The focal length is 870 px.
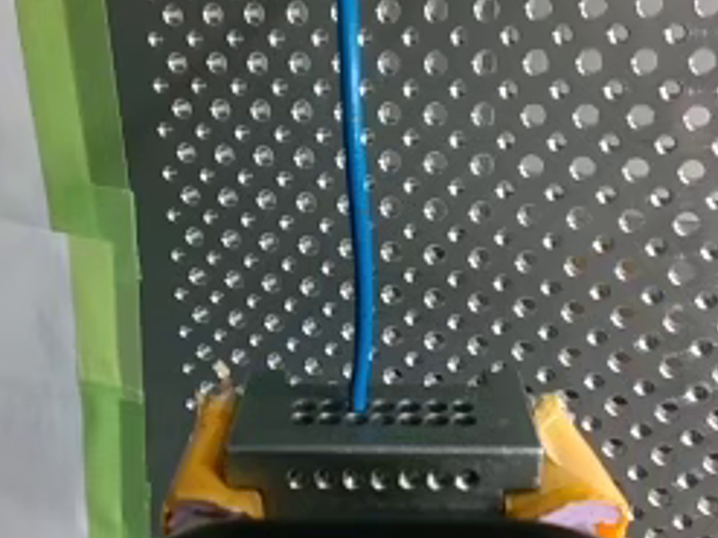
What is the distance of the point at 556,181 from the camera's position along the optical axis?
35.0 centimetres

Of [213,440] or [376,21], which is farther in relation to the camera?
[376,21]

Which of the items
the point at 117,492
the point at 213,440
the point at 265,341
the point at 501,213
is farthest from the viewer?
the point at 117,492

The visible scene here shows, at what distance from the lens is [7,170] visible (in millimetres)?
450

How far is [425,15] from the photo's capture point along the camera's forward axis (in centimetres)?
35.1

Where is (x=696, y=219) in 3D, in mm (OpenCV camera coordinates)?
(130, -19, 337)

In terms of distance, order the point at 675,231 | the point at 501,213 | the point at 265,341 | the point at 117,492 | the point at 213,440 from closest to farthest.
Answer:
the point at 213,440 < the point at 675,231 < the point at 501,213 < the point at 265,341 < the point at 117,492

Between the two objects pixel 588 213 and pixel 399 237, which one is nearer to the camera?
pixel 588 213

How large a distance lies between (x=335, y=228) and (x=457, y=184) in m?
0.060

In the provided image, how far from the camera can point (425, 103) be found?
0.360 meters

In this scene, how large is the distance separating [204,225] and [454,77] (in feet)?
0.458

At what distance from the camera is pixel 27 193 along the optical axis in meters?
0.449

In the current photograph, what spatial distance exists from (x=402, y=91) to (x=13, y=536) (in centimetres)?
37.6

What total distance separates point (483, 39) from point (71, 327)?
0.264 meters

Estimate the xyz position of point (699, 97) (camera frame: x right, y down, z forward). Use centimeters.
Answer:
(12.4, -6.3, 32.3)

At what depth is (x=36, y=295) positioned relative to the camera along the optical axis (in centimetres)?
47.0

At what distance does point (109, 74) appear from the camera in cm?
41.2

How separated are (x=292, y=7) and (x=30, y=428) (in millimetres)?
290

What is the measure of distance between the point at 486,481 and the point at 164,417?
37.2 cm

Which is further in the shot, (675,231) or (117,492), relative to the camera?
(117,492)

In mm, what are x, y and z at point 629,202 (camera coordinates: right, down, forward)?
(106, -26, 342)

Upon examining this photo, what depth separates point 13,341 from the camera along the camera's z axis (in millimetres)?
489

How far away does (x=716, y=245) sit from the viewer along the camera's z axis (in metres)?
0.339
